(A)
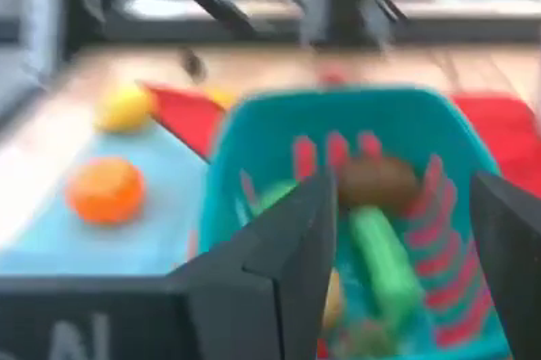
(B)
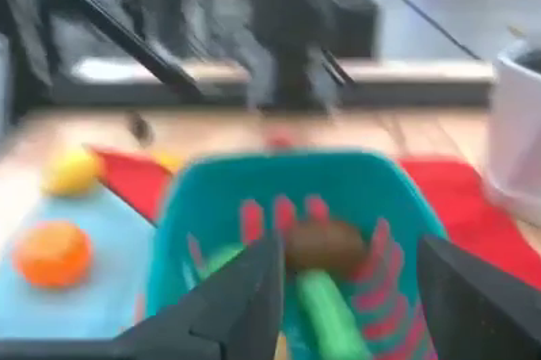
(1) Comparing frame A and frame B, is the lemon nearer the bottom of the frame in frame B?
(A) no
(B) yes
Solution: B
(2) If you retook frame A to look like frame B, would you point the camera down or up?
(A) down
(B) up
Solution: B
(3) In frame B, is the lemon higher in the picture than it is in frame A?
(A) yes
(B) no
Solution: B
